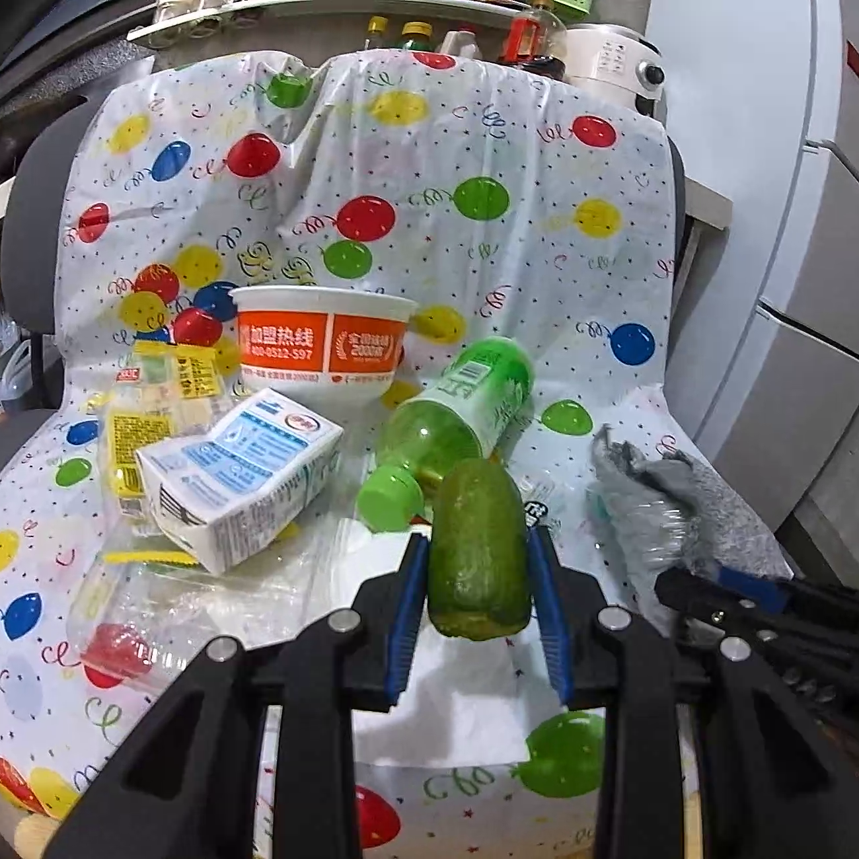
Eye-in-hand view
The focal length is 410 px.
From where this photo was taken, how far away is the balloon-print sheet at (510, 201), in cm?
It's 32 cm away.
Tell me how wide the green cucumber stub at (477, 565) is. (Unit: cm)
Probably around 3 cm.
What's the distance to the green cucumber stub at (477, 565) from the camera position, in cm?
Close to 11 cm.
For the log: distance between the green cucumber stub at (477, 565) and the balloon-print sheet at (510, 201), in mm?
338 mm or so.
